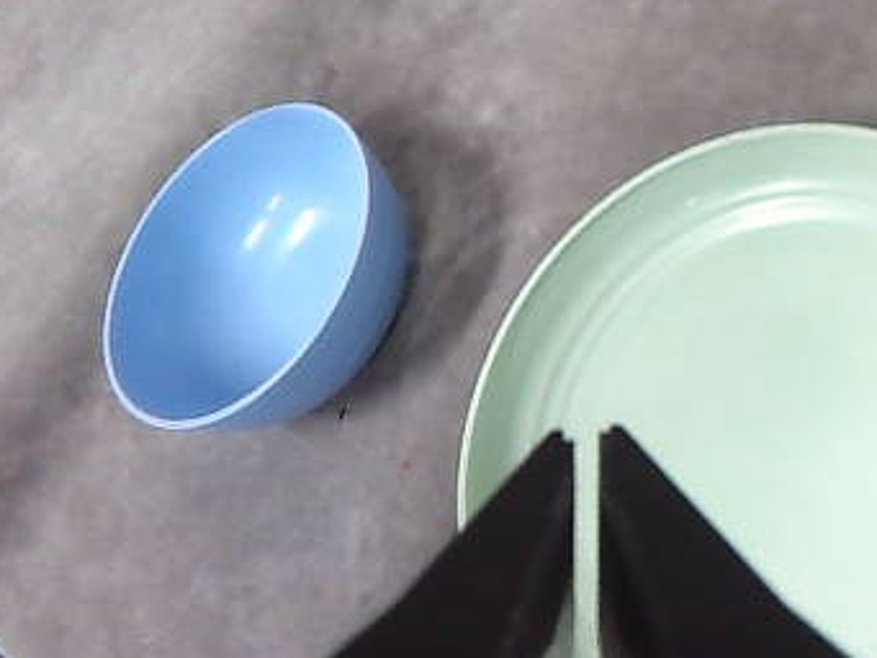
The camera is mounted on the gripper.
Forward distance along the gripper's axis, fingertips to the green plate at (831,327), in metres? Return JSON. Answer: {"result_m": 0.215}
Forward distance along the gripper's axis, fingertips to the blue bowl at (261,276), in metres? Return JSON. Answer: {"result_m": 0.357}
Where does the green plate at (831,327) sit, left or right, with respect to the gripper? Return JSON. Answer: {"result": "right"}
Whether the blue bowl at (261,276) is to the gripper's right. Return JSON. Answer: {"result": false}
